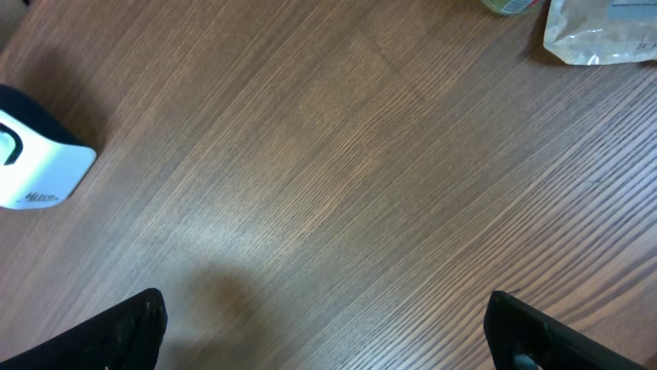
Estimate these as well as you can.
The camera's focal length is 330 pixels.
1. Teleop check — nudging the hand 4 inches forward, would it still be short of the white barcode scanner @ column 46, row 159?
Yes
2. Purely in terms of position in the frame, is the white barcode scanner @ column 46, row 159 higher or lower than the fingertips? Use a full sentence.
In the frame, the white barcode scanner @ column 46, row 159 appears higher than the fingertips.
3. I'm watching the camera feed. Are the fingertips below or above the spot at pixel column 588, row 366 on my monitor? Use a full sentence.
The fingertips appear above the spot at pixel column 588, row 366 in the image.
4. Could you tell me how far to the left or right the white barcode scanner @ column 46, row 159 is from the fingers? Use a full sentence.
Lining my fingers up with the white barcode scanner @ column 46, row 159 takes a sideways move of 10.5 inches left.
